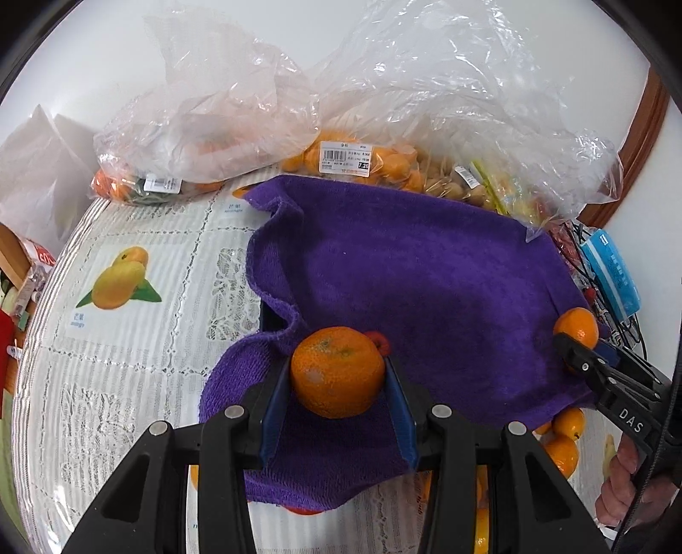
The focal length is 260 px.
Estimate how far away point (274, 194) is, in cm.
17.2
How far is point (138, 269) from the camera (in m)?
0.166
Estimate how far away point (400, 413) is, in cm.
8.3
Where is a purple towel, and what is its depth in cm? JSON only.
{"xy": [426, 290], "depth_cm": 20.0}
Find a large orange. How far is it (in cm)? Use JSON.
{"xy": [338, 371], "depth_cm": 10.0}
